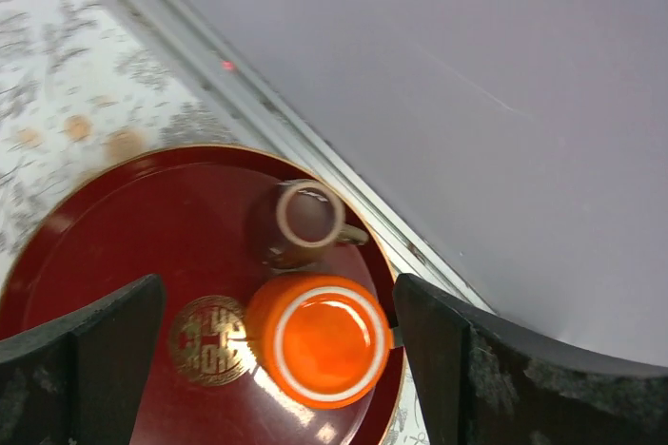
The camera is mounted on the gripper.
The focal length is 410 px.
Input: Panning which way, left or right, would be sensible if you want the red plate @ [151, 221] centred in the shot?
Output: left
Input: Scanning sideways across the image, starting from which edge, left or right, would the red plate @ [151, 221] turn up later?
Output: right
